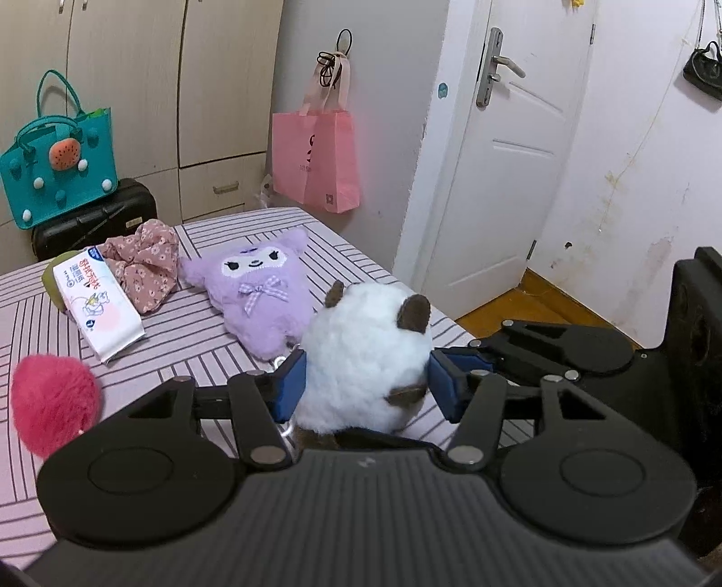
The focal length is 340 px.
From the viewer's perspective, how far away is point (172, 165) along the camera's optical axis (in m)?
0.86

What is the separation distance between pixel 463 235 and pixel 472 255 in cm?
13.7

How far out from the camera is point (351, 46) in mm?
717

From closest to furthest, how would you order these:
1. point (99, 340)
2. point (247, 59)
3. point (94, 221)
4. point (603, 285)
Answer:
point (99, 340)
point (94, 221)
point (247, 59)
point (603, 285)

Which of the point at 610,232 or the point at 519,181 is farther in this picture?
the point at 610,232

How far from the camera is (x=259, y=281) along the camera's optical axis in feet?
0.70

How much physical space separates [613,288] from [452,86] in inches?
46.88

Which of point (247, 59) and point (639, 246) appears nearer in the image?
point (247, 59)

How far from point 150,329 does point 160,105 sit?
2.811 feet

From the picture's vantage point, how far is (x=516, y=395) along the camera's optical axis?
0.285 ft

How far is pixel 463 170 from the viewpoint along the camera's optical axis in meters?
0.81

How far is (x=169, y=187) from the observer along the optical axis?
88.9 cm

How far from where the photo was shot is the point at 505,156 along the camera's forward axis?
0.90 m

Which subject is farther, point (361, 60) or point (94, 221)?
point (361, 60)

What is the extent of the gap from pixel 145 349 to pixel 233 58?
3.238 feet

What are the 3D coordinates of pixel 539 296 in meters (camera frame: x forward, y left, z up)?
(1.488, -0.859, -0.083)

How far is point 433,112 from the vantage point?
2.094ft

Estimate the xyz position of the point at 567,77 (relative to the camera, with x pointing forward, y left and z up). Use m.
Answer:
(0.907, -0.753, 0.746)

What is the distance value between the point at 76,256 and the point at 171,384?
175mm

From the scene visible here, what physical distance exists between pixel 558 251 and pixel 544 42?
94.6cm

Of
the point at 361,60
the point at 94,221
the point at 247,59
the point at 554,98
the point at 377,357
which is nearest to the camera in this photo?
the point at 377,357

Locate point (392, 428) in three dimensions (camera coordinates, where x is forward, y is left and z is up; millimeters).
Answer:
(137, -13, -65)

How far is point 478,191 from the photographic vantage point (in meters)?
0.90
